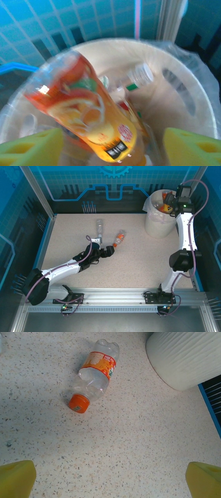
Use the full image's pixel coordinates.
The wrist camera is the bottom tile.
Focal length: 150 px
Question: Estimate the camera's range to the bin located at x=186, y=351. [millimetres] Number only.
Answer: 384

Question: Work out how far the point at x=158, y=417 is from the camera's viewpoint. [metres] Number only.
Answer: 0.388

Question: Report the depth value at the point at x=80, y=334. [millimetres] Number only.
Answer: 340

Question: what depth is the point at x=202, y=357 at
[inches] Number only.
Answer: 14.7

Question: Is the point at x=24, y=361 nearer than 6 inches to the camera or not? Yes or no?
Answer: No

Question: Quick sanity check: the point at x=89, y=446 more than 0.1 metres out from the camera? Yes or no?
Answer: Yes

